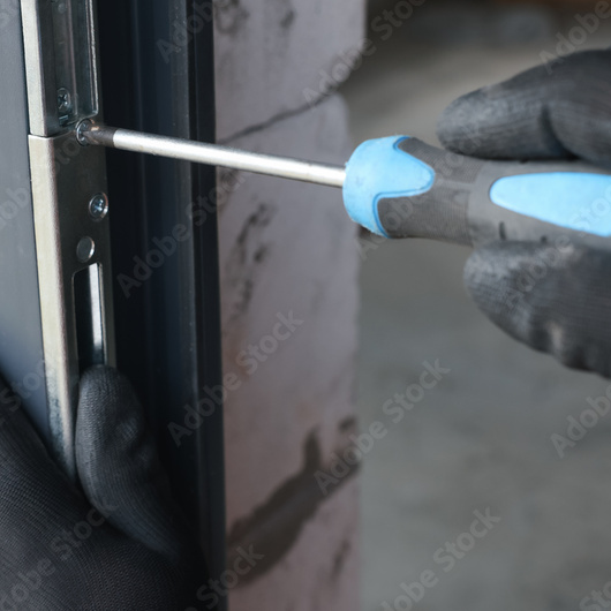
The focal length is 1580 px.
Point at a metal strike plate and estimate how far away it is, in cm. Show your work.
Location: (70, 274)
Edge pixels: (68, 134), (73, 473)
Span in the image = √((73 - 68)² + (473 - 134)²) = 339 px
True span ≈ 12.5 cm
Depth = focal length · true span / span in the image = 1580 · 12.5 / 339 = 58.3 cm
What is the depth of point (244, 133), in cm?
72.6
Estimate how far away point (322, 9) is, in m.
0.769
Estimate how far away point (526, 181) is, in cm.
49.5
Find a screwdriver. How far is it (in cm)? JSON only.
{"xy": [450, 194], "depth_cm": 50.6}
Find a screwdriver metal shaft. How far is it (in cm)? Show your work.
Location: (211, 155)
Edge pixels: (75, 129), (345, 178)
Span in the image = √((345 - 75)² + (178 - 129)²) = 274 px
True span ≈ 9.4 cm
Depth = focal length · true span / span in the image = 1580 · 9.4 / 274 = 54.2 cm
